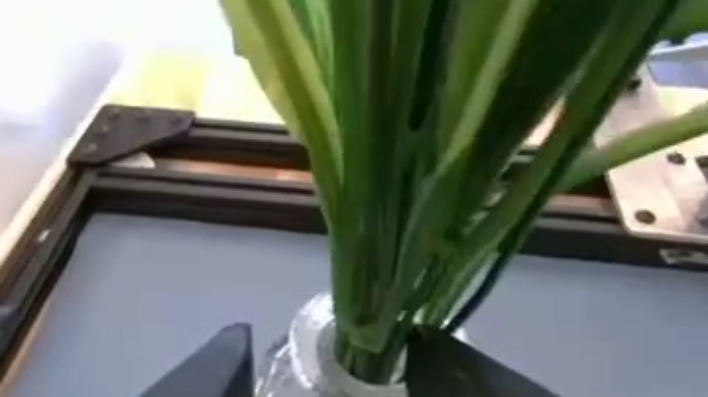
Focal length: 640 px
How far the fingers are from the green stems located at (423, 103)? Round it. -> roughly 2 in
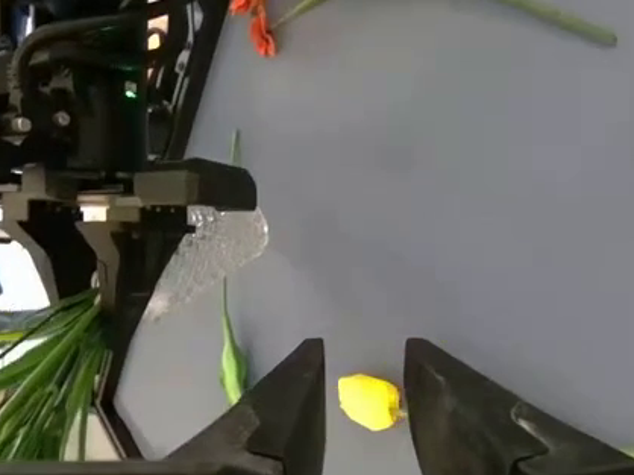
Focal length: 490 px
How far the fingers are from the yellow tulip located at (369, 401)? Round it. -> roughly 9 in
